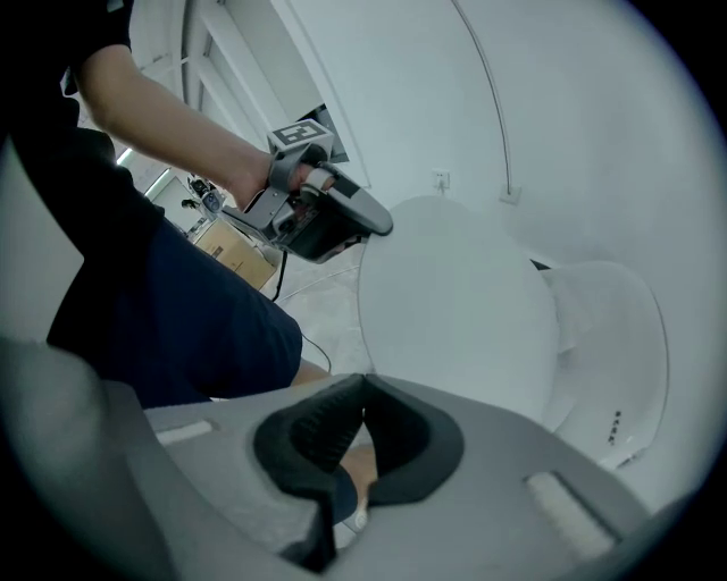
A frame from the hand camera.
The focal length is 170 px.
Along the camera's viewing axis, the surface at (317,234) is 0.200m out.
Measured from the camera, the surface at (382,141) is 0.792m away.
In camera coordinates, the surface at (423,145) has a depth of 0.679m.
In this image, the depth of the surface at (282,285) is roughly 1.374m.
